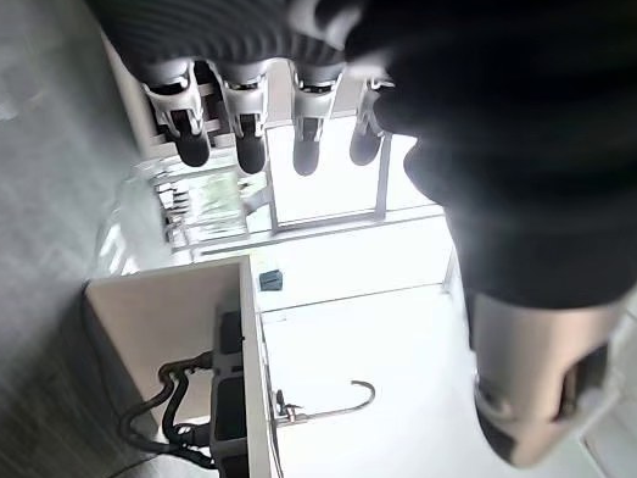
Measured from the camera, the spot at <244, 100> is 14.3 centimetres away.
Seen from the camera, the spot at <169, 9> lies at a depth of 6.2 centimetres.
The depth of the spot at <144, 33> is 6.6 centimetres.
